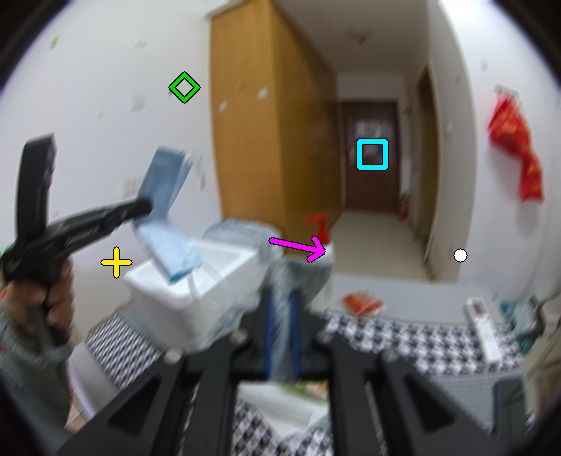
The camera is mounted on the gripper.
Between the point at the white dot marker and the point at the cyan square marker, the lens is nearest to the point at the white dot marker.
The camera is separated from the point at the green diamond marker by 116.8 cm.
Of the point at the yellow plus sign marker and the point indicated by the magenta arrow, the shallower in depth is the point indicated by the magenta arrow.
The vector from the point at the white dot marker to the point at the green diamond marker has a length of 222.9 cm.
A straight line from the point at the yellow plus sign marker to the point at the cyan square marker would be 374.0 cm long.
